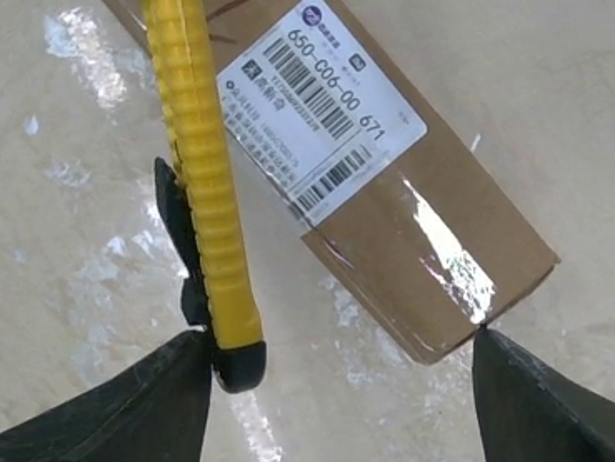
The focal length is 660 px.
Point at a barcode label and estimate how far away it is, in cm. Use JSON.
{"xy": [317, 99], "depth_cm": 27.6}
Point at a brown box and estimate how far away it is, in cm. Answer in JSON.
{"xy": [430, 246], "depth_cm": 28.4}
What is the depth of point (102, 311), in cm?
36.1
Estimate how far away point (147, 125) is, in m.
0.348
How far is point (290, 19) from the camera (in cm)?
27.2
